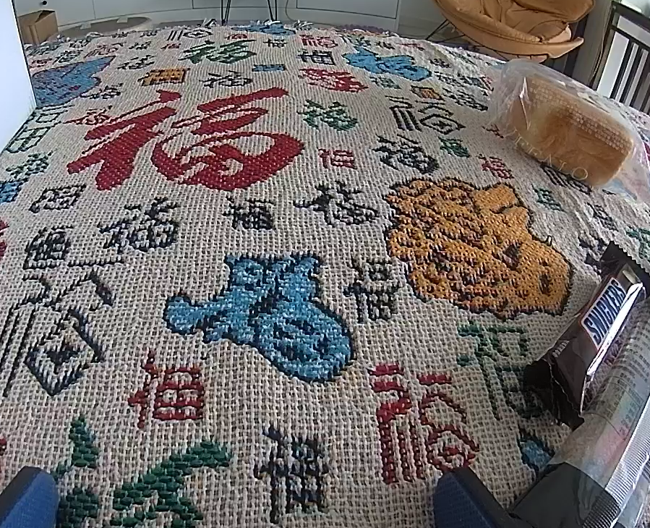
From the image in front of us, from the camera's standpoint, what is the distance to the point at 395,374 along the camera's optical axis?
133 mm

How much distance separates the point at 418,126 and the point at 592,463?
21.2 cm

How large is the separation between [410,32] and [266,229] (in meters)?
2.70

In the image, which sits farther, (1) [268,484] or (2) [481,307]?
(2) [481,307]

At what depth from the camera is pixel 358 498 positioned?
10.4 cm

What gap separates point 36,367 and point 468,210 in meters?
0.19

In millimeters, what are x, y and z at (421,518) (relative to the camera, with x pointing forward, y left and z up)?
(101, -28, -64)

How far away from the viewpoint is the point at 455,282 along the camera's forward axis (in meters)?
0.17

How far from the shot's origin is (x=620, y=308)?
148mm

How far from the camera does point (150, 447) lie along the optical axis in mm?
104

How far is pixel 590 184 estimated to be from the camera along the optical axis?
253 mm

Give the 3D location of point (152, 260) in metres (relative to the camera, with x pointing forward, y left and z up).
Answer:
(0.154, 0.062, 0.002)

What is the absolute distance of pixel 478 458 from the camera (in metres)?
0.12

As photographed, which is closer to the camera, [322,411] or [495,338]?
[322,411]

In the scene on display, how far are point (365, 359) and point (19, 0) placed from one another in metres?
3.04

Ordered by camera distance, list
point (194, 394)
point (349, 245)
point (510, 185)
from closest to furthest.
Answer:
point (194, 394) → point (349, 245) → point (510, 185)

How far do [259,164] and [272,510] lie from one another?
154mm

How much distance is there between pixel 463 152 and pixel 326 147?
84mm

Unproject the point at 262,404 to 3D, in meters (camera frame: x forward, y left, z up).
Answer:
(0.119, 0.017, -0.039)

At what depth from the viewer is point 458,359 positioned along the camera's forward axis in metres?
0.14

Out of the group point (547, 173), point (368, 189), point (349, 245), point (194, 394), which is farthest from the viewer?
point (547, 173)

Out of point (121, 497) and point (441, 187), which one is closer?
point (121, 497)

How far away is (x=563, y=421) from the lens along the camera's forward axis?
12.7cm
